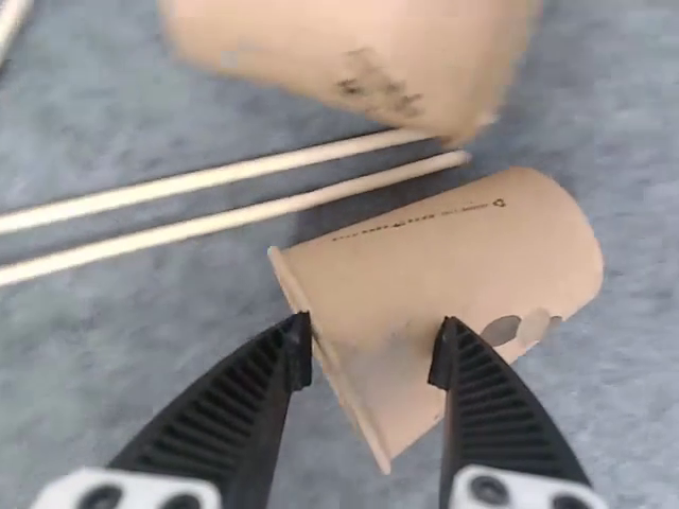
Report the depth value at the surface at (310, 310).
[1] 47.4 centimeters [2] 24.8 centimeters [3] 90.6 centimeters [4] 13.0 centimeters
4
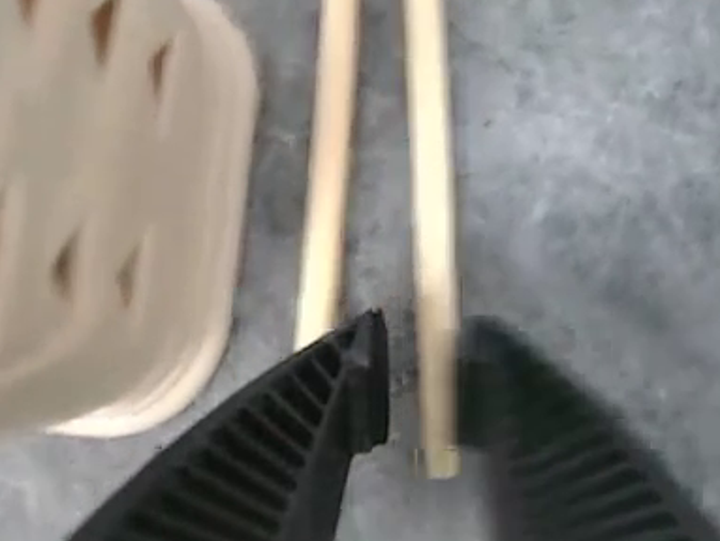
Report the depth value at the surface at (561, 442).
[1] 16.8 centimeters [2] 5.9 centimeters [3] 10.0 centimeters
3
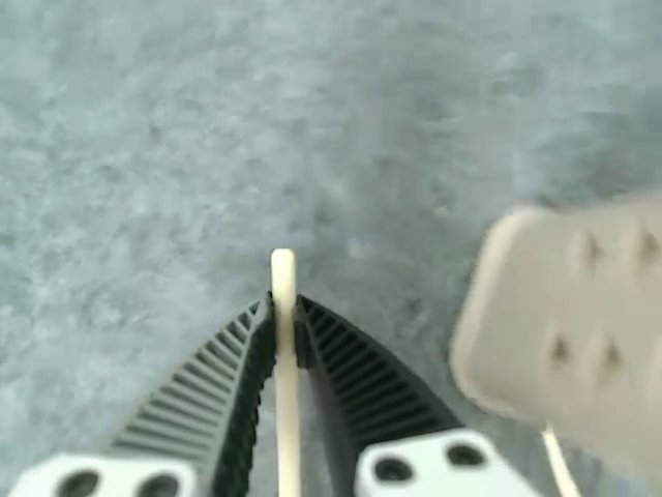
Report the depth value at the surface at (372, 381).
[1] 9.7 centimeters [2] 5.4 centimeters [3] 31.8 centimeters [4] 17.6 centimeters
1
